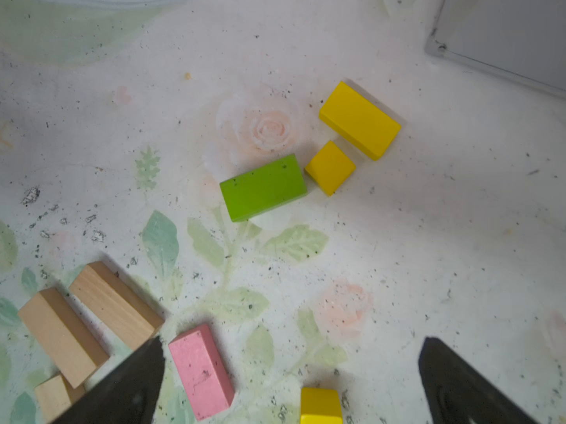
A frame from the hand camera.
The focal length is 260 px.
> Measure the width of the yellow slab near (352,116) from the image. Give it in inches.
1.3 inches
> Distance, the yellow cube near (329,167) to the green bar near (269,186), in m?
0.050 meters
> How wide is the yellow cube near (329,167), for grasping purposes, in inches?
1.2 inches
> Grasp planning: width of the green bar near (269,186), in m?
0.030 meters
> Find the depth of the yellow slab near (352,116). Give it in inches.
8.2 inches
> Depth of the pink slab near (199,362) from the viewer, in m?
0.205 meters
